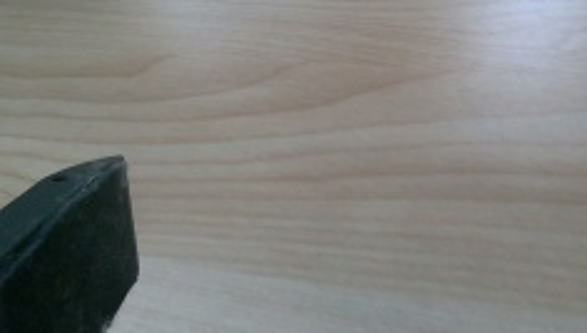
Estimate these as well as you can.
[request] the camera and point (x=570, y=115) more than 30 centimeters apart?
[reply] no
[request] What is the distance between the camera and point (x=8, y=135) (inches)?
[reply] Roughly 8.0 inches.
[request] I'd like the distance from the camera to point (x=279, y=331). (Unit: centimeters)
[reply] Roughly 13.8 centimeters.
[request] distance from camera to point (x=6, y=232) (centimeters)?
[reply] Its depth is about 7.1 centimeters.
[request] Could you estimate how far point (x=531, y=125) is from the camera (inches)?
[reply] Roughly 6.4 inches from the viewpoint.
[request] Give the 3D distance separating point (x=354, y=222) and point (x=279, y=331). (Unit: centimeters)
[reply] Estimated: 3.7 centimeters.
